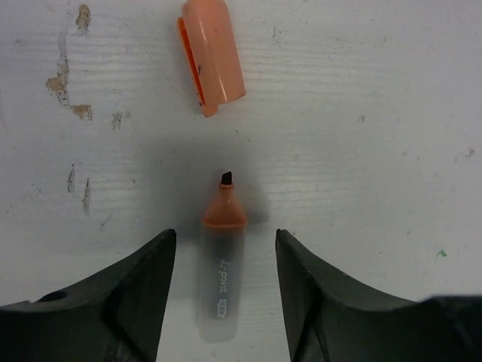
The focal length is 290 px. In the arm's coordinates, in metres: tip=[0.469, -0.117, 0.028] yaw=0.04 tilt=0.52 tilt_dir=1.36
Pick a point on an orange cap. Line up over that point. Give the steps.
Orange cap: at (205, 28)
Going straight down, the gripper lands at: (229, 231)
Error right in the picture ≈ -0.009 m
Error up in the picture ≈ 0.090 m
Picture right, in the arm's axes = (cos(yaw), sin(yaw)) = (cos(0.04), sin(0.04)) = (0.999, 0.040)
Picture up, in the arm's axes = (-sin(yaw), cos(yaw)) = (-0.040, 0.999)
Move = error right · picture right + error up · picture up = -0.009 · (0.999, 0.040) + 0.090 · (-0.040, 0.999) = (-0.013, 0.090) m
New position = tip + move = (0.469, -0.117) + (-0.013, 0.090) = (0.456, -0.027) m
Distance to move = √((-0.013)² + 0.090²) = 0.091 m
Lined up before moving (within 0.02 m)? 0.091 ≥ 0.02, so no
